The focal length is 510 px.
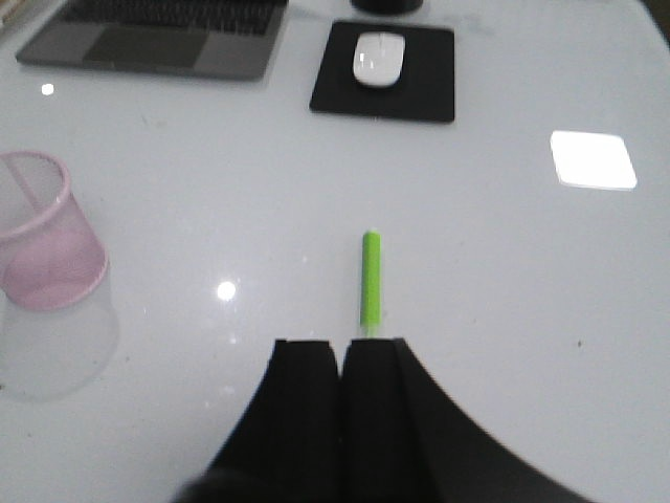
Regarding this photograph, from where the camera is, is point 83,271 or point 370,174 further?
point 370,174

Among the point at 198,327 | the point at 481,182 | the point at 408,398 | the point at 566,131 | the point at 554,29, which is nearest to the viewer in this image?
the point at 408,398

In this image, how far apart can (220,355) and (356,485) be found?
1.079ft

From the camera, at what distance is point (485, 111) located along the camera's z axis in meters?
0.577

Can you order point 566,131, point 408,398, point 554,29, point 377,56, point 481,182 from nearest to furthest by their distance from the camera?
point 408,398
point 481,182
point 566,131
point 377,56
point 554,29

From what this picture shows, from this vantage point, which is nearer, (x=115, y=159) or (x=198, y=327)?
(x=198, y=327)

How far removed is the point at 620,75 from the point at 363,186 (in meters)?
0.363

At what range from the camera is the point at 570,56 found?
64.7 centimetres

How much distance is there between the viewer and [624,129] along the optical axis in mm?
559

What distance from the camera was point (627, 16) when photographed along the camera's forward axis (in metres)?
0.713

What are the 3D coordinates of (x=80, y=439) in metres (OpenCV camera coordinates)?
(-0.171, 0.136, 0.354)

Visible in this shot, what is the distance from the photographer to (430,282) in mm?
435

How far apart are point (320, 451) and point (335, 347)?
319mm

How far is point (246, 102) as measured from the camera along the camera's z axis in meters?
0.584

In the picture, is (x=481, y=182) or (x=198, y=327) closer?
(x=198, y=327)

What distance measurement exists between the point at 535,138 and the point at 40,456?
20.53 inches

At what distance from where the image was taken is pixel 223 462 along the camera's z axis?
3.09 inches

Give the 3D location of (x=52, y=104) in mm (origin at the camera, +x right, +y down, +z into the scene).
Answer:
(-308, -149, 576)

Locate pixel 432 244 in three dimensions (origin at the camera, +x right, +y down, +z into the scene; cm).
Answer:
(9.0, 0.5, 46.0)

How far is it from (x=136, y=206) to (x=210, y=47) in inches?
10.10

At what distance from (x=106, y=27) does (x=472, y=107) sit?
0.467 m

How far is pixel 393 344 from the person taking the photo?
0.112 metres

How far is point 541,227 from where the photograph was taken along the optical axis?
1.553ft
